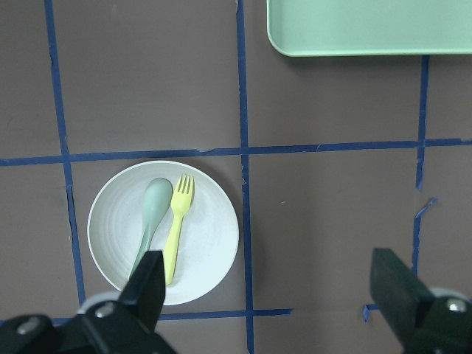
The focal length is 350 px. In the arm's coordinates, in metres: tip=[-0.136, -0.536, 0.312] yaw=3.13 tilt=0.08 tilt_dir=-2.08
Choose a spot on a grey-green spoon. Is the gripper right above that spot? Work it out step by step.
Grey-green spoon: at (158, 193)
Spot straight below the gripper: (246, 174)
Error right in the image ≈ -0.117 m
Error up in the image ≈ -0.021 m
Image right, in the arm's axes = (cos(yaw), sin(yaw)) = (cos(3.13), sin(3.13)) = (-1.000, 0.012)
Image up, in the arm's axes = (-sin(yaw), cos(yaw)) = (-0.012, -1.000)
Move = error right * image right + error up * image up = -0.117 * (-1.000, 0.012) + (-0.021) * (-0.012, -1.000) = (0.117, 0.020) m
Goal = tip + move = (-0.136, -0.536) + (0.117, 0.020) = (-0.019, -0.516) m
Distance to move = sqrt(0.117^2 + 0.020^2) = 0.119 m
Lined up (within 0.02 m)? 0.119 >= 0.02, so no
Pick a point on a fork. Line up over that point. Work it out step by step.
Fork: at (182, 195)
Spot straight below the gripper: (246, 174)
Error right in the image ≈ -0.085 m
Error up in the image ≈ -0.024 m
Image right, in the arm's axes = (cos(yaw), sin(yaw)) = (cos(3.13), sin(3.13)) = (-1.000, 0.012)
Image up, in the arm's axes = (-sin(yaw), cos(yaw)) = (-0.012, -1.000)
Move = error right * image right + error up * image up = -0.085 * (-1.000, 0.012) + (-0.024) * (-0.012, -1.000) = (0.085, 0.023) m
Goal = tip + move = (-0.136, -0.536) + (0.085, 0.023) = (-0.051, -0.513) m
Distance to move = sqrt(0.085^2 + 0.023^2) = 0.088 m
Lined up before the move (within 0.02 m)? 0.088 >= 0.02, so no
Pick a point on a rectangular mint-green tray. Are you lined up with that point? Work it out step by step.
Rectangular mint-green tray: at (304, 27)
Spot straight below the gripper: (246, 174)
Error right in the image ≈ 0.073 m
Error up in the image ≈ 0.186 m
Image right, in the arm's axes = (cos(yaw), sin(yaw)) = (cos(3.13), sin(3.13)) = (-1.000, 0.012)
Image up, in the arm's axes = (-sin(yaw), cos(yaw)) = (-0.012, -1.000)
Move = error right * image right + error up * image up = 0.073 * (-1.000, 0.012) + 0.186 * (-0.012, -1.000) = (-0.075, -0.185) m
Goal = tip + move = (-0.136, -0.536) + (-0.075, -0.185) = (-0.211, -0.721) m
Distance to move = sqrt((-0.075)^2 + (-0.185)^2) = 0.200 m
Lined up (within 0.02 m)? 0.200 >= 0.02, so no
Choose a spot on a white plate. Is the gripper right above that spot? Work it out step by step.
White plate: at (210, 231)
Spot straight below the gripper: (246, 174)
Error right in the image ≈ -0.051 m
Error up in the image ≈ -0.080 m
Image right, in the arm's axes = (cos(yaw), sin(yaw)) = (cos(3.13), sin(3.13)) = (-1.000, 0.012)
Image up, in the arm's axes = (-sin(yaw), cos(yaw)) = (-0.012, -1.000)
Move = error right * image right + error up * image up = -0.051 * (-1.000, 0.012) + (-0.080) * (-0.012, -1.000) = (0.052, 0.079) m
Goal = tip + move = (-0.136, -0.536) + (0.052, 0.079) = (-0.084, -0.457) m
Distance to move = sqrt(0.052^2 + 0.079^2) = 0.095 m
Lined up (within 0.02 m)? 0.095 >= 0.02, so no
